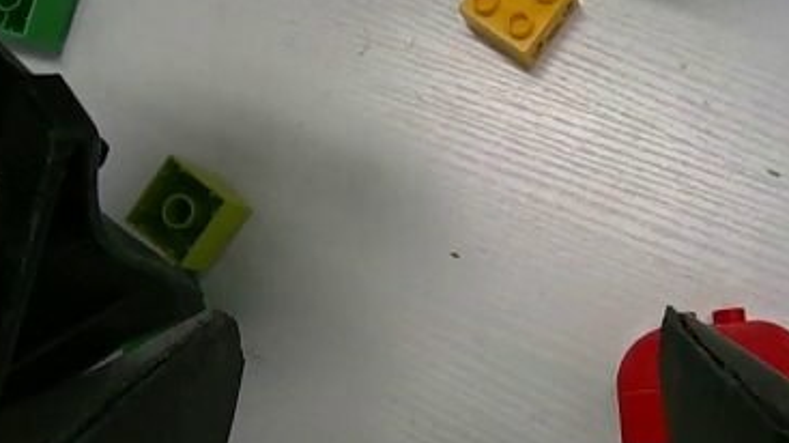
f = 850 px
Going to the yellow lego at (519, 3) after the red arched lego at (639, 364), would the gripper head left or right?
left
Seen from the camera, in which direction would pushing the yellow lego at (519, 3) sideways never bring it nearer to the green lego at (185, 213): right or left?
right
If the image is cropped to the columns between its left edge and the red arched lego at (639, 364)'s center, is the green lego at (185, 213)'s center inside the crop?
yes
